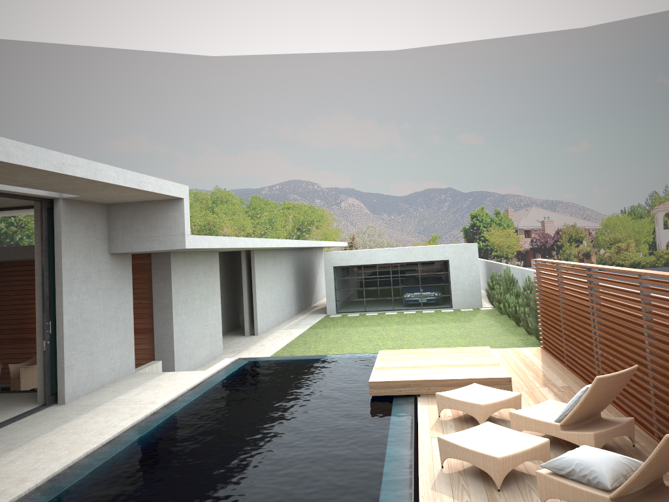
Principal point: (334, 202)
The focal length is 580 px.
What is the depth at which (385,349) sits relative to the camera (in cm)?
1578

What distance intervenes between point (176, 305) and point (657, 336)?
406 inches

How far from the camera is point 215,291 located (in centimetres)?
1619

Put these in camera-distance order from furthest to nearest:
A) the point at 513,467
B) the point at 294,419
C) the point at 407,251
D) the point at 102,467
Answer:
the point at 407,251 > the point at 294,419 > the point at 102,467 > the point at 513,467

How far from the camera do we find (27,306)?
1413 centimetres

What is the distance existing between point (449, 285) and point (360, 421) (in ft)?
61.1

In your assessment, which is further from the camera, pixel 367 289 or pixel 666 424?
pixel 367 289

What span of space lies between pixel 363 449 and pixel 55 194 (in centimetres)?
626

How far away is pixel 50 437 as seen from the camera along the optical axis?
290 inches

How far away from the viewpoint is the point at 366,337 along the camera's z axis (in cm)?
1818

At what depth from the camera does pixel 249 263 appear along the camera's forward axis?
20.8m

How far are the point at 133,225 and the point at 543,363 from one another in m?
7.72

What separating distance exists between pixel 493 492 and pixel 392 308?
2071 cm

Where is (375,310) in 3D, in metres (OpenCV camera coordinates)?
(1.84, 4.78, 25.65)

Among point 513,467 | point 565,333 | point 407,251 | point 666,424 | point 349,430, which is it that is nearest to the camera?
point 513,467

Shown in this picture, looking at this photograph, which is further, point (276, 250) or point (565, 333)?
point (276, 250)

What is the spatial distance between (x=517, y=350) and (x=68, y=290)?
8.24 m

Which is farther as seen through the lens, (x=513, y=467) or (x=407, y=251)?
(x=407, y=251)

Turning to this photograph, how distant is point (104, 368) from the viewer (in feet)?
33.7

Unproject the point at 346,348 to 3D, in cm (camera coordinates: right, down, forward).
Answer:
(34, 412, 1628)

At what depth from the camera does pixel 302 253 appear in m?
28.9

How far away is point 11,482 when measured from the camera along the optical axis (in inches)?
232

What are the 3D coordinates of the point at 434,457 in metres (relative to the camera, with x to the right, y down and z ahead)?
(1.01, 2.59, 5.86)
